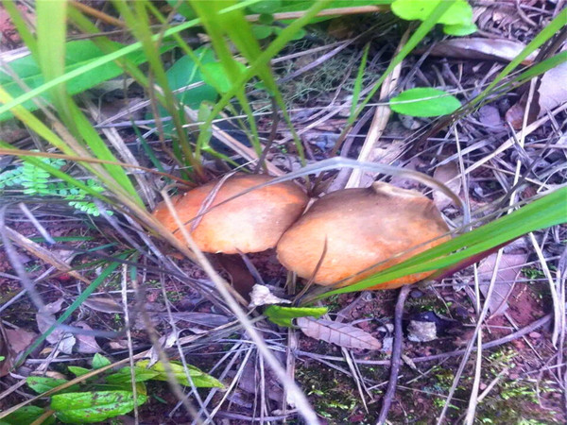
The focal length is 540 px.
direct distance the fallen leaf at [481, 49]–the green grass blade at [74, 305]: 25 centimeters
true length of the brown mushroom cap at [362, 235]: 7 centimeters
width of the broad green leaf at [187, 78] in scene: 3 centimeters
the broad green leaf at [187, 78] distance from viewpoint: 28 centimeters
